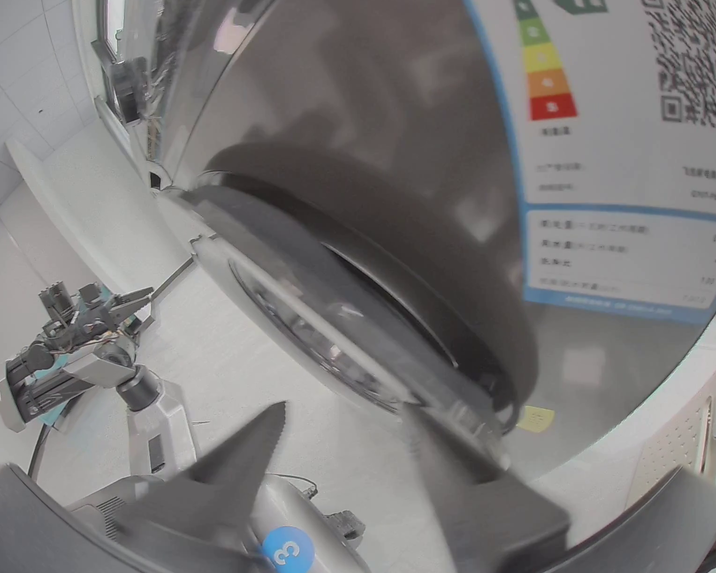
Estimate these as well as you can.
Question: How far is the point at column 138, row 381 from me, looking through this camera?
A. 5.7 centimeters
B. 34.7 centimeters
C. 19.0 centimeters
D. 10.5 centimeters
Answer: B.

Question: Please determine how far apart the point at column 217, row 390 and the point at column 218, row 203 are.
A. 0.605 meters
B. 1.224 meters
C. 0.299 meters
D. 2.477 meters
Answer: B.

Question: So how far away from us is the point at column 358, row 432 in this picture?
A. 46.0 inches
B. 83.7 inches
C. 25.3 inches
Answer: C.

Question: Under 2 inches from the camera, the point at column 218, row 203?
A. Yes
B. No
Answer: B.

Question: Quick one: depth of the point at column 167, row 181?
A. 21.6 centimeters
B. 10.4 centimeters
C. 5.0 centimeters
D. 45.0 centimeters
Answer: A.

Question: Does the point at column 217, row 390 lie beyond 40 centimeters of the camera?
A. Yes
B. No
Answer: A.

